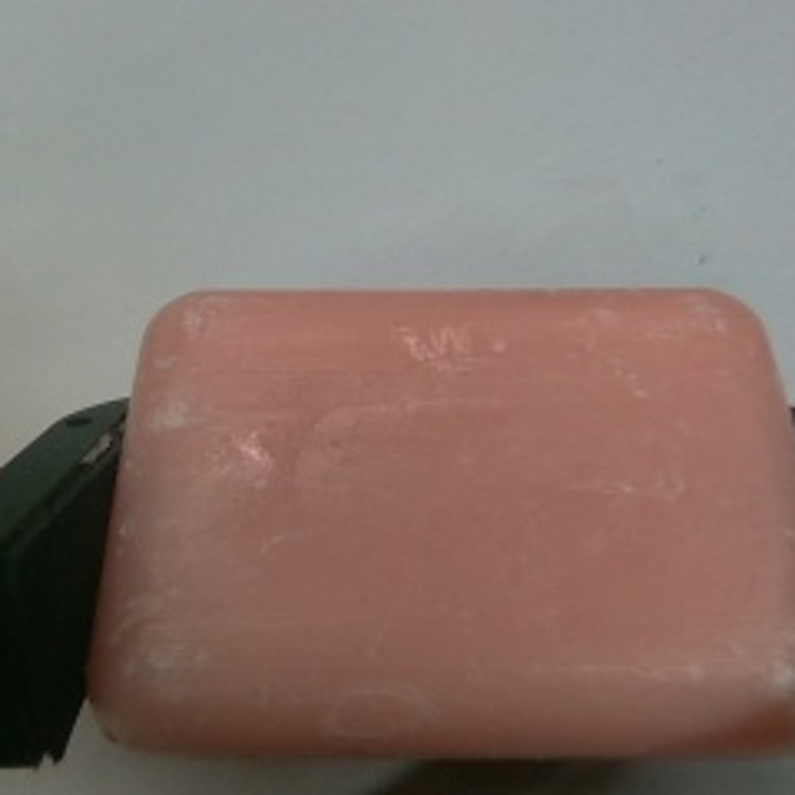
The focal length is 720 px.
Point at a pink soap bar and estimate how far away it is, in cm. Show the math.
Pixel: (468, 548)
Endpoints: (473, 293), (473, 753)
Span in pixels = 753 - 293 = 460 px
Physical span ≈ 4.8 cm
Distance = focal length · physical span / span in pixels = 720 · 4.8 / 460 = 7.5 cm
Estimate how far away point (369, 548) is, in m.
0.070
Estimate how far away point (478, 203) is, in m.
0.143
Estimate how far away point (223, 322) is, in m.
0.082
